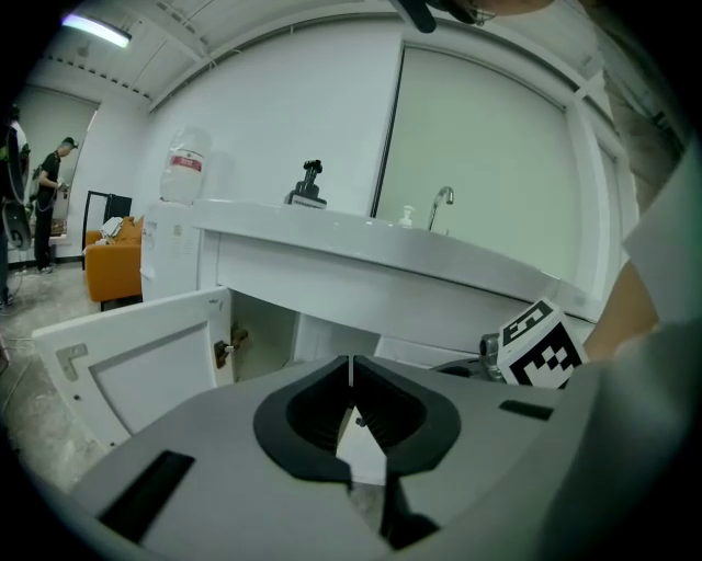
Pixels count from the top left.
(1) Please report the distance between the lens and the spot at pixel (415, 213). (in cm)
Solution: 81.5 centimeters
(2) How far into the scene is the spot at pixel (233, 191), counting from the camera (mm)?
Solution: 792 millimeters
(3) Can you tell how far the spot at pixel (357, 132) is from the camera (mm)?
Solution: 655 millimeters
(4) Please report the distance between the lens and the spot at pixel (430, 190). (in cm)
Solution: 78.8 centimeters
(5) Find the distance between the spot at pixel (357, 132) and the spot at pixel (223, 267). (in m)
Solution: 0.849 meters
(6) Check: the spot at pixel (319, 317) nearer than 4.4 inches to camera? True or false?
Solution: false
